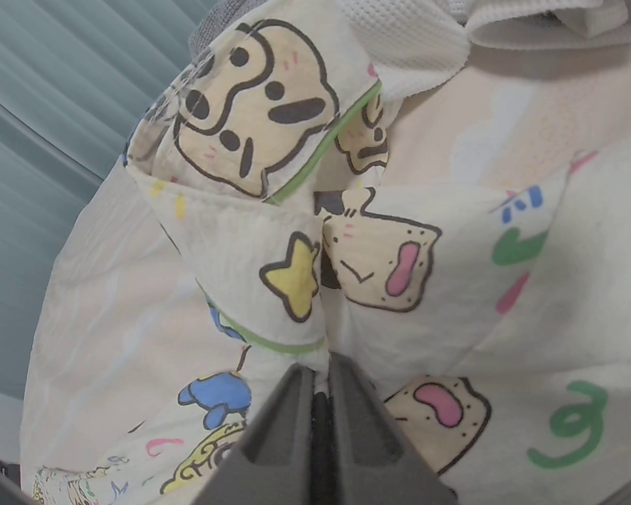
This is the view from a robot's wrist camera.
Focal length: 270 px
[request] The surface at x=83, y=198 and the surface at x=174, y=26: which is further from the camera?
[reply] For the surface at x=83, y=198 versus the surface at x=174, y=26, the deeper object is the surface at x=83, y=198.
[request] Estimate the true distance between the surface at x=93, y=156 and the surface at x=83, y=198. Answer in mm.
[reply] Measured in 3D, the distance from the surface at x=93, y=156 to the surface at x=83, y=198 is 187 mm.
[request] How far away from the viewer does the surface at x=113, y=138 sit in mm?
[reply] The camera sees the surface at x=113, y=138 at a depth of 883 mm.
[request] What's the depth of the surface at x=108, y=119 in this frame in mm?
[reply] Measured from the camera, the surface at x=108, y=119 is 833 mm away.
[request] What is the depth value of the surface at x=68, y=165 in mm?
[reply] Measured from the camera, the surface at x=68, y=165 is 812 mm away.
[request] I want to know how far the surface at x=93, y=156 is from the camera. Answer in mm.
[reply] The distance from the camera to the surface at x=93, y=156 is 865 mm.
